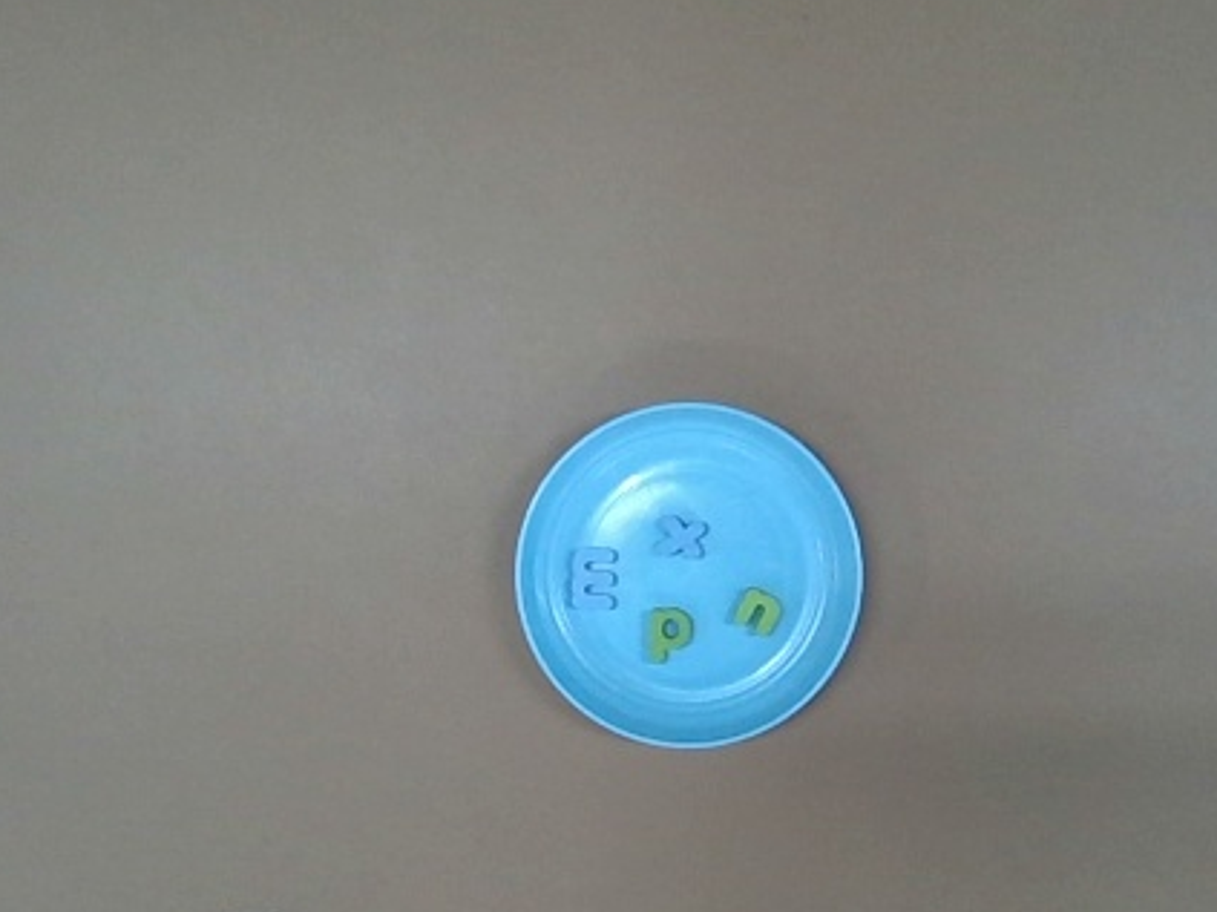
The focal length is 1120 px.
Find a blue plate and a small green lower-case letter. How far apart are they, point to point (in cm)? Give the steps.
Blue plate: pixel (686, 550), depth ≈ 66.2 cm
Small green lower-case letter: pixel (666, 631), depth ≈ 66.4 cm
Difference across the image ≈ 4.9 cm
Depth difference = 66.4 - 66.2 = 0.2 cm
Straight-line distance = √(difference across the image² + depth difference²) = √(4.9² + 0.2²) = 4.9 cm
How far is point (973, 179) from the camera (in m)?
0.648
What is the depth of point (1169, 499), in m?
0.662
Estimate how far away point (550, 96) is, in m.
0.645
